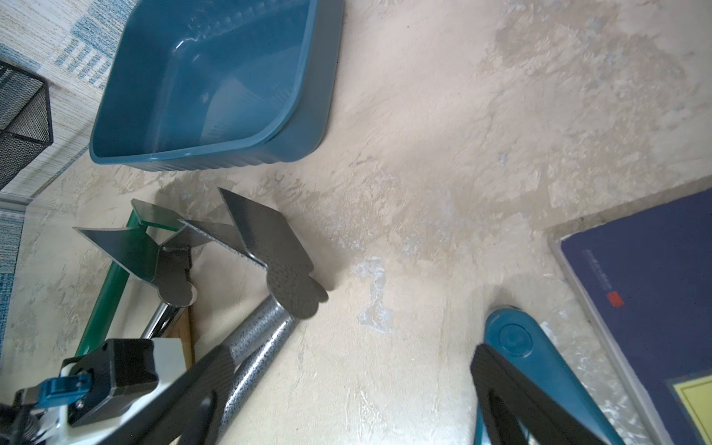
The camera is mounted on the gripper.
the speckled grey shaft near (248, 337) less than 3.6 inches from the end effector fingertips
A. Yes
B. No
B.
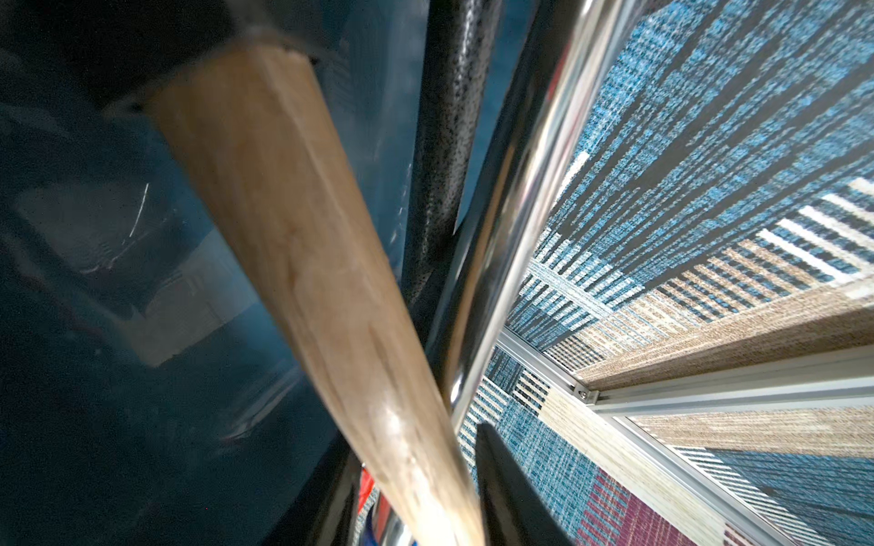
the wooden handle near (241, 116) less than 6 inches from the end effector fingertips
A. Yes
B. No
A.
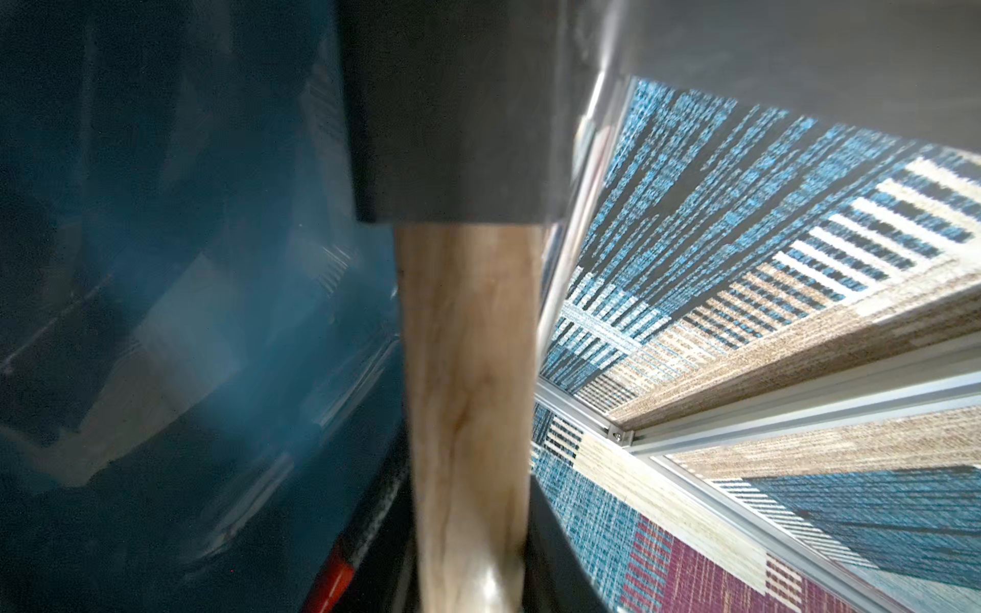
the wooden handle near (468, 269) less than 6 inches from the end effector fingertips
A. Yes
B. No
A.
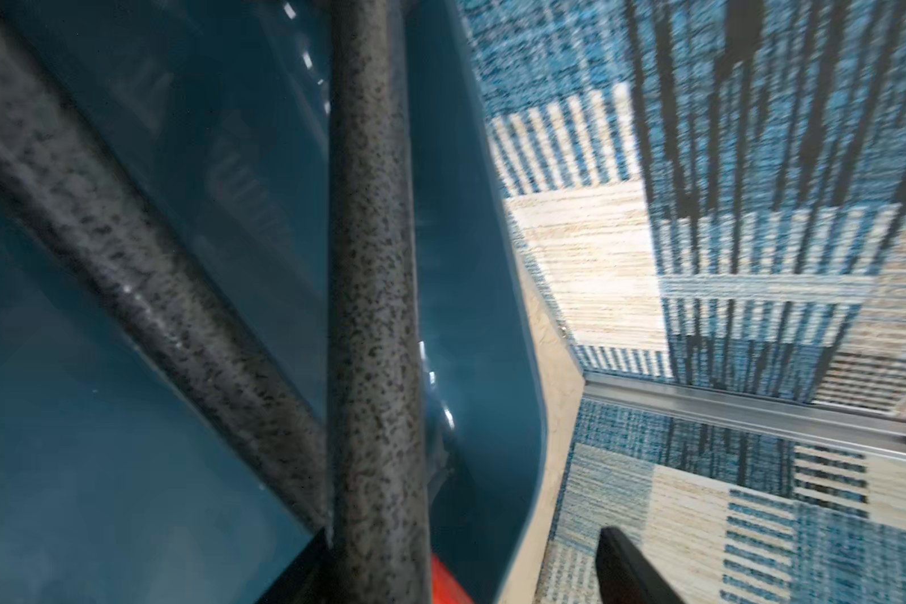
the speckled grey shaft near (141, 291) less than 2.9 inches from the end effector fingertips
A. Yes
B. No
B.
